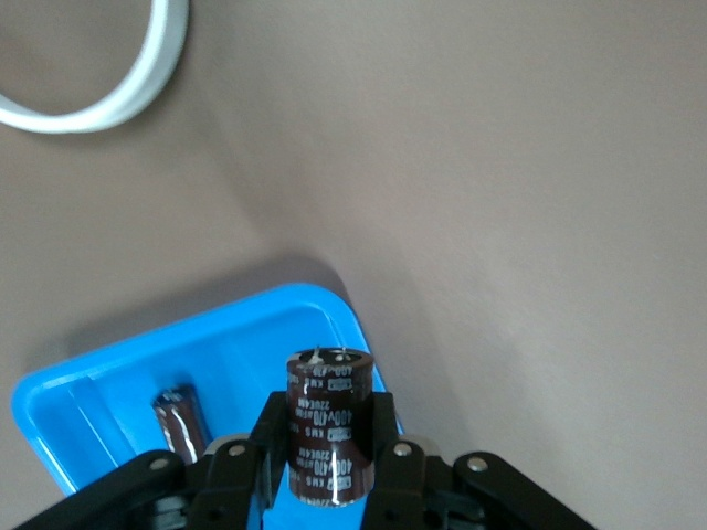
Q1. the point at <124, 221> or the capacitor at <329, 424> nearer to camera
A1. the capacitor at <329, 424>

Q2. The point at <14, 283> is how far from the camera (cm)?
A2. 30.8 cm

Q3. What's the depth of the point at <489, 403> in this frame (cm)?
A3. 31.7 cm

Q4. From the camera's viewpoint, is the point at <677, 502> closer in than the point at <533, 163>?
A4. no

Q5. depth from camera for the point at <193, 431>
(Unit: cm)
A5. 31.4 cm

